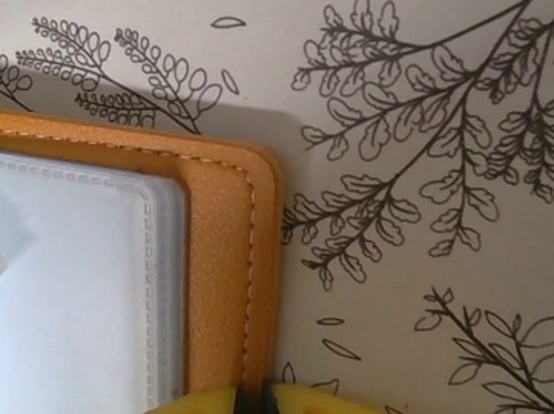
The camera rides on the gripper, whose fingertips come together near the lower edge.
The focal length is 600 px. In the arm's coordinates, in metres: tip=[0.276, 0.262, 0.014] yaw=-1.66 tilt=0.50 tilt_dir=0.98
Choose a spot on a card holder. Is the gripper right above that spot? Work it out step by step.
Card holder: pixel (220, 261)
Where the gripper would land: (254, 411)
Gap right in the image ≈ -0.003 m
Gap up in the image ≈ 0.026 m
Image right, in the arm's axes = (cos(yaw), sin(yaw)) = (cos(-1.66), sin(-1.66)) = (-0.089, -0.996)
Image up, in the arm's axes = (-sin(yaw), cos(yaw)) = (0.996, -0.089)
Move = gap right × image right + gap up × image up = -0.003 × (-0.089, -0.996) + 0.026 × (0.996, -0.089) = (0.026, 0.001) m
New position = tip + move = (0.276, 0.262) + (0.026, 0.001) = (0.302, 0.263) m
Distance to move = √(0.026² + 0.001²) = 0.026 m
Lined up (within 0.02 m)? 0.026 ≥ 0.02, so no
